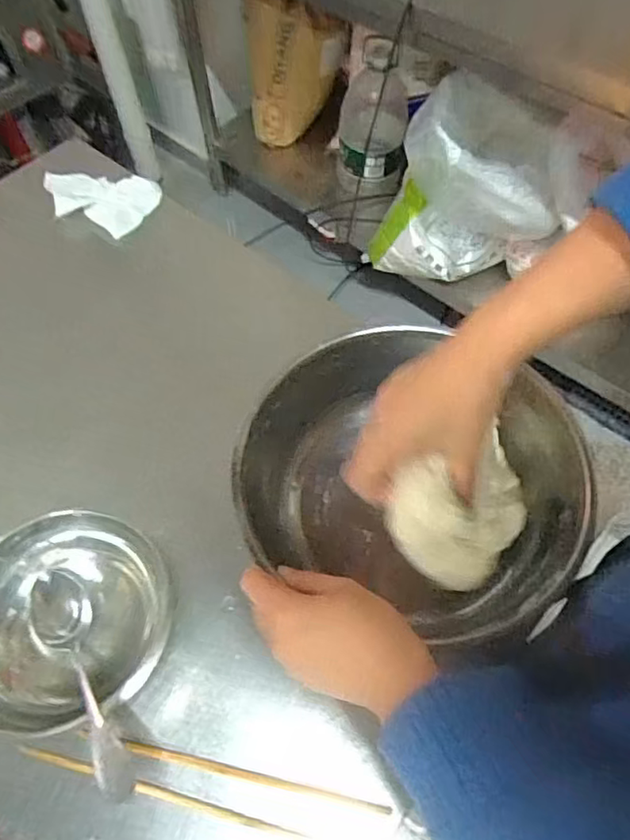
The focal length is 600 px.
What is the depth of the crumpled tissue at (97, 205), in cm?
73.4
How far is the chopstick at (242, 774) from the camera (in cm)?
42.0
